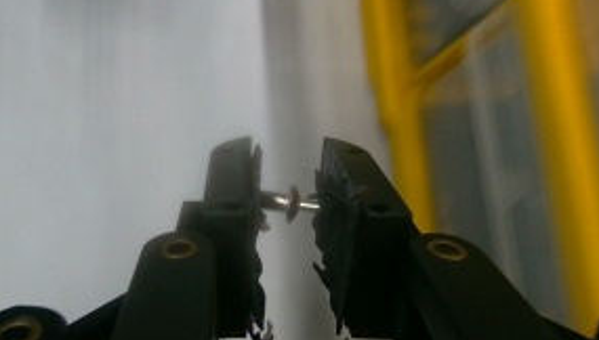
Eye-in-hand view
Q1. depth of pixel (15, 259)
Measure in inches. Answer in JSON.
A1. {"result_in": 8.1}

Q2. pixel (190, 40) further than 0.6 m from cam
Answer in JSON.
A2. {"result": false}

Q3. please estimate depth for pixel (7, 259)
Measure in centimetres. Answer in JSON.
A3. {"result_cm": 20.6}

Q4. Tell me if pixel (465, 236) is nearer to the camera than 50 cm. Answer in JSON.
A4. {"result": true}

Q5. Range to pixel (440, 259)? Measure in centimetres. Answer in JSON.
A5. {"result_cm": 7.1}

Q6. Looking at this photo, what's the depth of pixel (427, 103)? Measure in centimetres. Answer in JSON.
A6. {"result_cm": 22.8}

